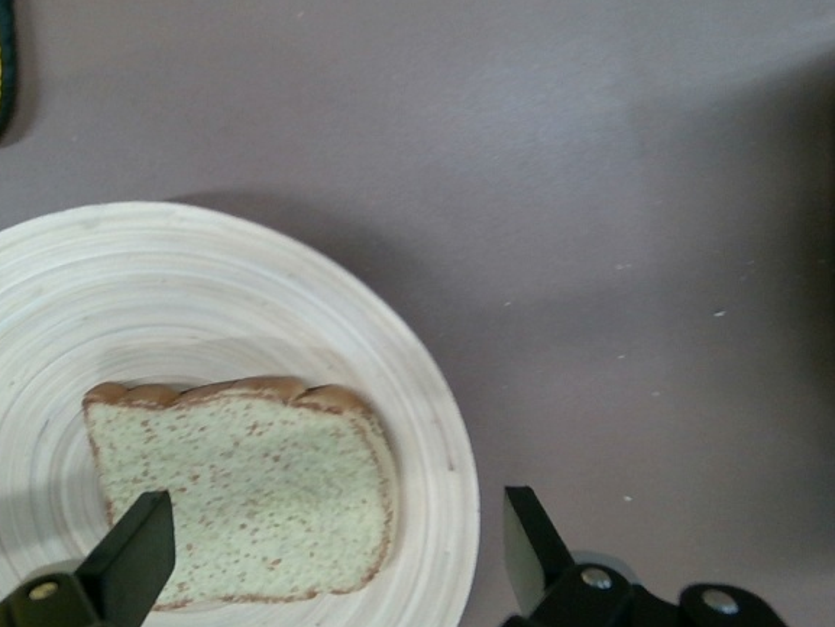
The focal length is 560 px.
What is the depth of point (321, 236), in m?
0.28
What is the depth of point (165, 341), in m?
0.27
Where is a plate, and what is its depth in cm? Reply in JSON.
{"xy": [125, 277], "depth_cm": 25.2}
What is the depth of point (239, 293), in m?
0.25
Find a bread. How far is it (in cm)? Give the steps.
Pixel: (242, 488)
Endpoints: (104, 498), (397, 480)
Apparent size = sqrt((397 - 104)**2 + (498 - 480)**2) = 294 px
Real size ~ 14.4 cm
Distance from the camera = focal length * real size / apparent size = 560 * 14.4 / 294 = 27.4 cm
